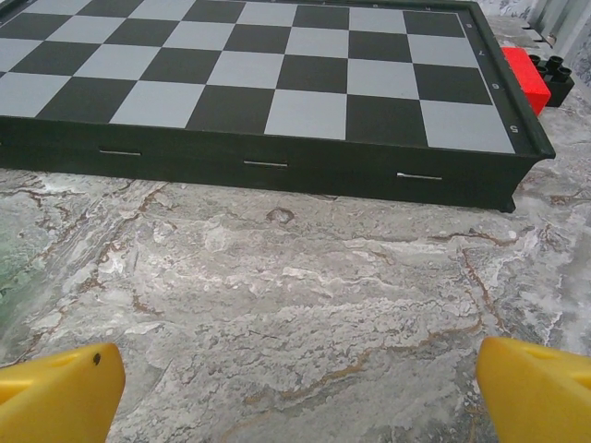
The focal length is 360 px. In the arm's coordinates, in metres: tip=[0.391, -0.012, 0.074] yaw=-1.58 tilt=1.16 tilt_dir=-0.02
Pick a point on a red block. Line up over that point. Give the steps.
Red block: at (526, 78)
Spot straight below the gripper: (299, 413)
Gap right in the picture: about 0.150 m
Gap up in the picture: about 0.184 m
Picture right, in the arm's axes = (cos(yaw), sin(yaw)) = (cos(-1.58), sin(-1.58)) = (-0.009, -1.000)
Picture up, in the arm's axes = (-sin(yaw), cos(yaw)) = (1.000, -0.009)
Move = gap right * picture right + gap up * picture up = 0.150 * (-0.009, -1.000) + 0.184 * (1.000, -0.009) = (0.183, -0.152) m
New position = tip + move = (0.391, -0.012) + (0.183, -0.152) = (0.574, -0.164) m
Length of the move = sqrt(0.183^2 + (-0.152)^2) = 0.238 m
Lined up before the move (within 0.02 m)? 0.238 >= 0.02, so no
